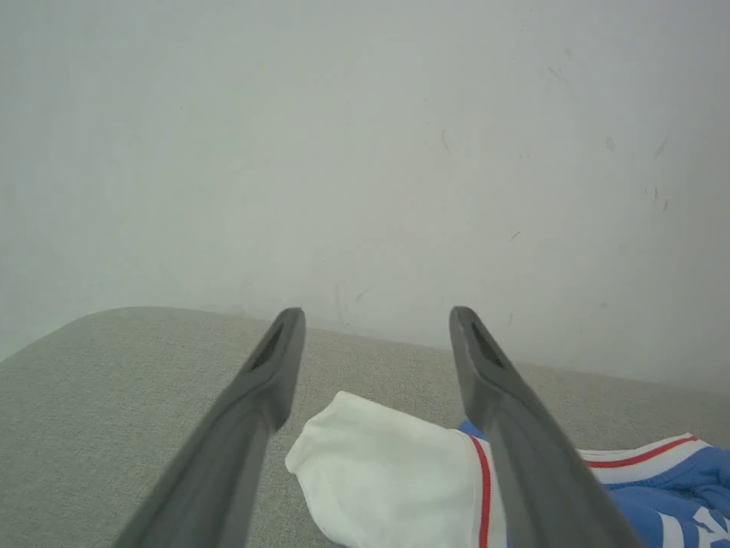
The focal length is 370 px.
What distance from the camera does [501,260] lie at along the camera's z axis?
516 millimetres

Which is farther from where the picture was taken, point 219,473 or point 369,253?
point 369,253

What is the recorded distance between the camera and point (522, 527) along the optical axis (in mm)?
58

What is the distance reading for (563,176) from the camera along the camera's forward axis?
45.9 centimetres

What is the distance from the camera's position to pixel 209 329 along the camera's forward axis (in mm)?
425

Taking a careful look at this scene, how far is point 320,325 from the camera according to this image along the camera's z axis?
1.957 feet

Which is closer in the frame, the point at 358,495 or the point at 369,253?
the point at 358,495

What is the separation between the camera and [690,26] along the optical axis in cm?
37.5

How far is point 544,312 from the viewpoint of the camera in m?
0.539

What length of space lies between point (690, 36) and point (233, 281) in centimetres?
66.4

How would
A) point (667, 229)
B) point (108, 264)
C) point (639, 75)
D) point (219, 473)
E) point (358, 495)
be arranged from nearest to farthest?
point (219, 473), point (358, 495), point (639, 75), point (667, 229), point (108, 264)

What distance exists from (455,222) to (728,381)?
51.5 cm

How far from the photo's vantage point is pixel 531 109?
0.433 m

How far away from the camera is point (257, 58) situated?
0.452 meters

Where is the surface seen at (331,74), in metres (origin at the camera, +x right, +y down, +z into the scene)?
(-0.040, -0.239, 0.448)

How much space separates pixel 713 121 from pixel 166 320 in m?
0.683

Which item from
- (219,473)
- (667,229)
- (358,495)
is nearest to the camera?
(219,473)

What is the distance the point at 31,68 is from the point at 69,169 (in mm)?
132

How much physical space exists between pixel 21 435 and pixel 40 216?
1.471 feet

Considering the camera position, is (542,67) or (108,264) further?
(108,264)

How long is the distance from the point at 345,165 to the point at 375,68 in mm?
121

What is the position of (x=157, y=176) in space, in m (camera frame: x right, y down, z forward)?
(-0.286, -0.135, 0.530)

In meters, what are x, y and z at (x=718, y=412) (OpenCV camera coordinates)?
(0.361, 0.142, 0.353)
